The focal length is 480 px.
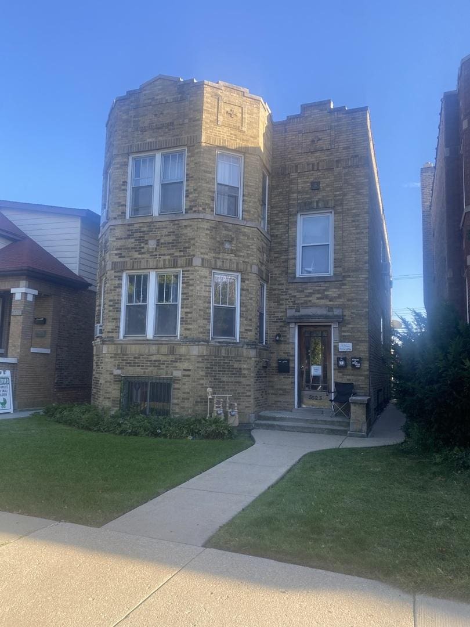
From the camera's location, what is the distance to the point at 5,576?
143 inches

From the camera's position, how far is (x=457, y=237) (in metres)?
12.2

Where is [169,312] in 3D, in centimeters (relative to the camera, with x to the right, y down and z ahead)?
(-155, -3, 1142)

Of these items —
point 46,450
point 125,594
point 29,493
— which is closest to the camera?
point 125,594

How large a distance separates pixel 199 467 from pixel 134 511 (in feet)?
6.91

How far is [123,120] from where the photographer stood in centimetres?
1248

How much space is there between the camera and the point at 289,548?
411cm

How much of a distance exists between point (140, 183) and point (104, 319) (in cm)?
356

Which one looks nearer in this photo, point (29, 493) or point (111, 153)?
point (29, 493)

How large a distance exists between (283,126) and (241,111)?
5.37 ft

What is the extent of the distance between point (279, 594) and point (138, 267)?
9.22 metres

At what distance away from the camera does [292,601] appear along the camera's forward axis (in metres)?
3.30

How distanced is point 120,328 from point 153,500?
6674 millimetres

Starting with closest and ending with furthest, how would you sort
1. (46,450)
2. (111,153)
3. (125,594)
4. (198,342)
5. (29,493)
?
(125,594) < (29,493) < (46,450) < (198,342) < (111,153)

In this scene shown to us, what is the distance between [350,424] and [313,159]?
6951mm

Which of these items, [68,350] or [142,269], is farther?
[68,350]

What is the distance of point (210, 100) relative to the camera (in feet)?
38.9

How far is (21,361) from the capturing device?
1346cm

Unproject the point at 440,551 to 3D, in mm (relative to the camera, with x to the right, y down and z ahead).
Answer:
(1723, 2000, 4027)

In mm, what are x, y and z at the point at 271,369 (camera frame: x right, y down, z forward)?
(944, 1435, 12289)

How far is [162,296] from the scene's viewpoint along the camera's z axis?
1154 cm

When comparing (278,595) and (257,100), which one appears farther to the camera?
(257,100)

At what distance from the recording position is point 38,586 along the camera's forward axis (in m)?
3.48
